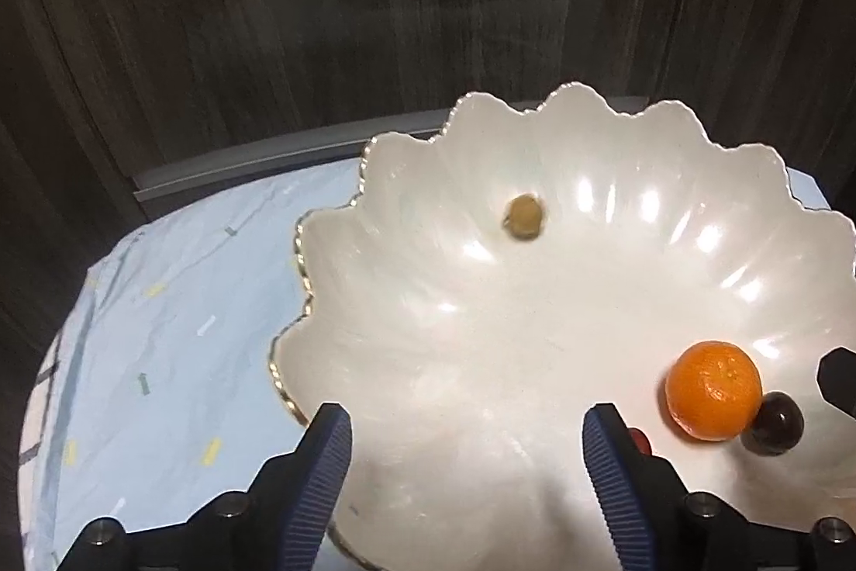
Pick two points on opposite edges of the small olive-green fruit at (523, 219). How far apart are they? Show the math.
Physical span: about 2.7 cm
Edge pixels: (519, 240), (530, 193)
Apparent span = sqrt((530 - 519)^2 + (240 - 193)^2) = 48 px
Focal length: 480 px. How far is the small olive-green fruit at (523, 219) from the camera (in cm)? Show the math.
Distance = focal length * physical span / apparent span = 480 * 2.7 / 48 = 27.0 cm
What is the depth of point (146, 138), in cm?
38.1
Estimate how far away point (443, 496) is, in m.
0.177
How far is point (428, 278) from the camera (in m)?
0.240
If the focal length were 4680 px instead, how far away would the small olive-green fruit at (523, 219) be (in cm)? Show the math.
Distance = focal length * physical span / apparent span = 4680 * 2.7 / 48 = 263.2 cm
